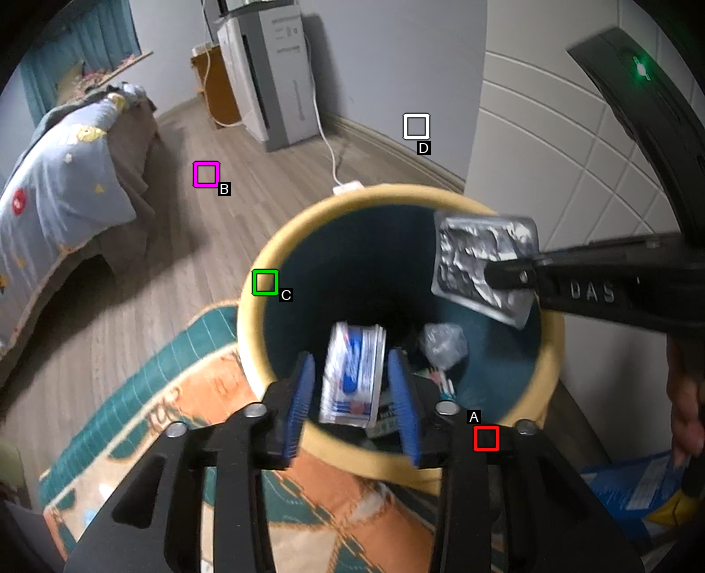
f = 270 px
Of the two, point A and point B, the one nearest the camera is point A.
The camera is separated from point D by 60 cm.
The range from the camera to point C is 21 cm.
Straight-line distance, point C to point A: 19 cm.
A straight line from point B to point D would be 79 cm long.
